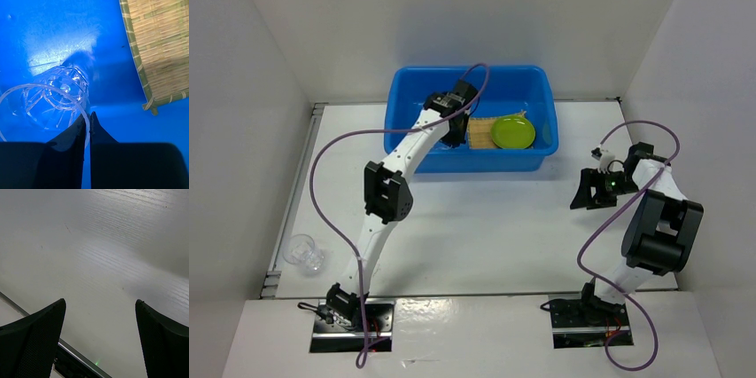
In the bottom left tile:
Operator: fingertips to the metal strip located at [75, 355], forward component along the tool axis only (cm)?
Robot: 1.2 cm
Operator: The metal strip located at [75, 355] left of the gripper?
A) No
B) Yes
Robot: B) Yes
